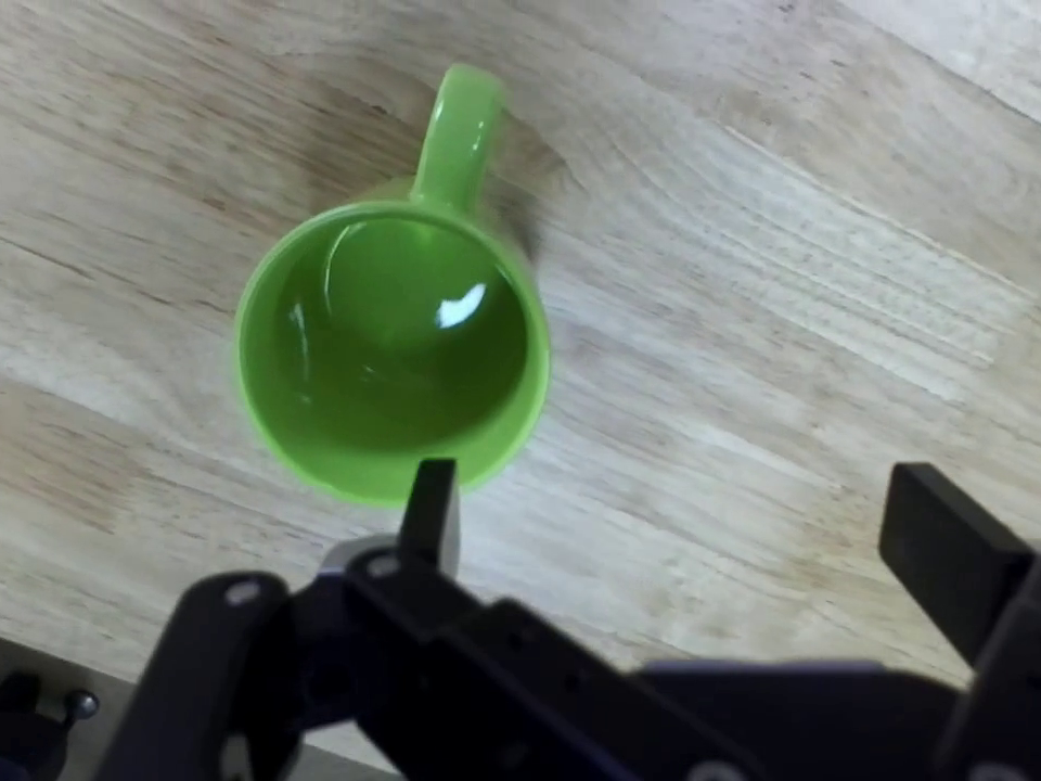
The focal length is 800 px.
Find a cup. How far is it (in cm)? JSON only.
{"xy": [395, 348], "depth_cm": 30.6}
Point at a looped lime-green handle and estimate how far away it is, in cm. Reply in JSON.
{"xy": [466, 112], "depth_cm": 21.3}
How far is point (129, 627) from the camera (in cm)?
35.1
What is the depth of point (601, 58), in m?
0.28
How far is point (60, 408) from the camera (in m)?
0.32
